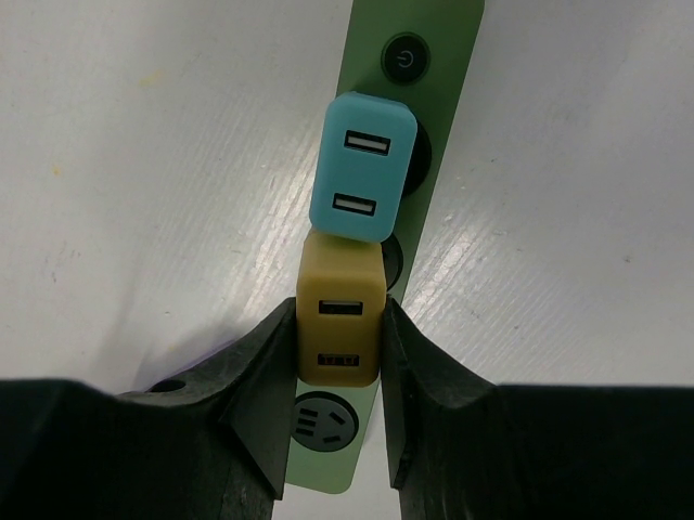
The vector from the teal adapter at (363, 169) to the point at (429, 104) has a length of 5.5 centimetres.
The vector from the tan plug at (343, 291) to the point at (252, 391) has a length of 5.7 centimetres.
The vector from the point at (322, 39) to the point at (297, 350) has a length of 14.2 centimetres.
The vector from the point at (59, 129) to the point at (137, 340) has a length of 11.8 centimetres.
